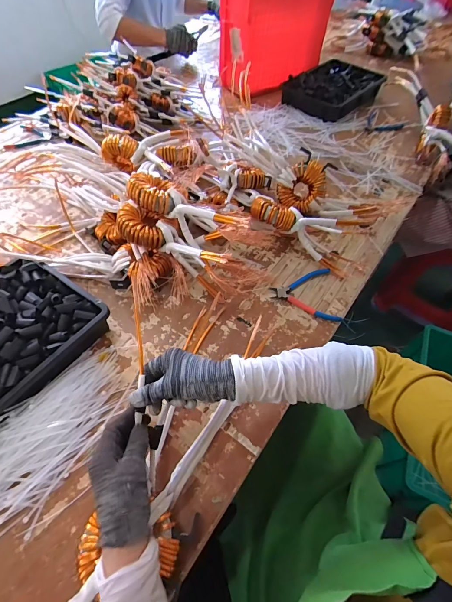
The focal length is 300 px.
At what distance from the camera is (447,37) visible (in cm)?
122.3

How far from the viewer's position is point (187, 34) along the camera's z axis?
1249mm

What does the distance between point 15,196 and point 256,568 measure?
0.985m

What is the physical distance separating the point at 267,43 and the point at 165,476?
1.288m

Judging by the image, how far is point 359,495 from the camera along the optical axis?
49.1 cm

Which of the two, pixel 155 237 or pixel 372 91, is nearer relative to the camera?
pixel 155 237

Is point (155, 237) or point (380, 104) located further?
point (380, 104)

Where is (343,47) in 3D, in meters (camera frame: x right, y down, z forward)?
(0.559, -1.196, 1.444)

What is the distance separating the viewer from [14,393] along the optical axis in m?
0.442

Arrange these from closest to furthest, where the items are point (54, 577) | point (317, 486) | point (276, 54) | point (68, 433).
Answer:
point (54, 577)
point (68, 433)
point (317, 486)
point (276, 54)

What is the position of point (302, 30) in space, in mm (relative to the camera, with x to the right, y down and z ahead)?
(264, -927, 1053)

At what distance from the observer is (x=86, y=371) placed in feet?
1.660

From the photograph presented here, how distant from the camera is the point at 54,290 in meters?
0.555

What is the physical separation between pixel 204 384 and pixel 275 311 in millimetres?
281

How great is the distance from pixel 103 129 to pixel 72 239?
0.386 meters

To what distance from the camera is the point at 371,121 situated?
1.039m

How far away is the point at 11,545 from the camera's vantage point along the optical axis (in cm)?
38.2

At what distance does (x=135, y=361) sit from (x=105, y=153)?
521 mm

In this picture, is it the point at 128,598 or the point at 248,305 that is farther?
the point at 248,305

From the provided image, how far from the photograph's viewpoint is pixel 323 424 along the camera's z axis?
0.601 meters

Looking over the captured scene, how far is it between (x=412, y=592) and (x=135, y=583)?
25.1 centimetres

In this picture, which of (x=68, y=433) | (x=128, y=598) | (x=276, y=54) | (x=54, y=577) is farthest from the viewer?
(x=276, y=54)

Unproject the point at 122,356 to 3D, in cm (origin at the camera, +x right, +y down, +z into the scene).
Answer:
(-18.7, 10.3, 54.2)
